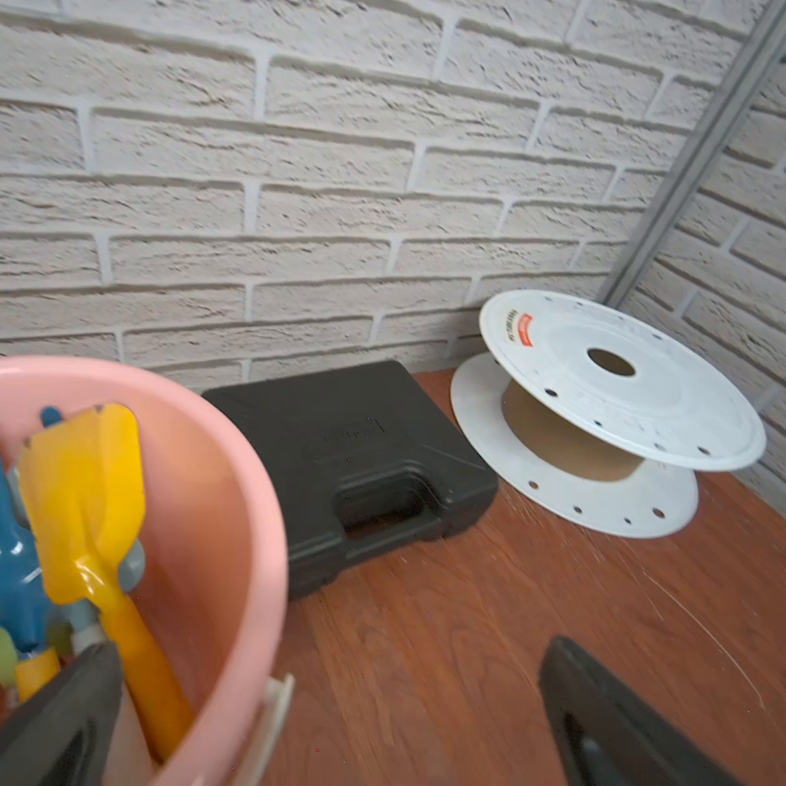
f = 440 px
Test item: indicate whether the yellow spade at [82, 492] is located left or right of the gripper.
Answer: Left.
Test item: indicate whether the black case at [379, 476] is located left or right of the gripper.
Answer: Right.
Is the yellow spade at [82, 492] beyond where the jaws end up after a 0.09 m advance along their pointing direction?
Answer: Yes.
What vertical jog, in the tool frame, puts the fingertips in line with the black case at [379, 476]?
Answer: Down 130 mm.
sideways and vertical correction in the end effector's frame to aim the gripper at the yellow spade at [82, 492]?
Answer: Left 125 mm; down 48 mm.
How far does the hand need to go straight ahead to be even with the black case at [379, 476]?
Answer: About 243 mm.
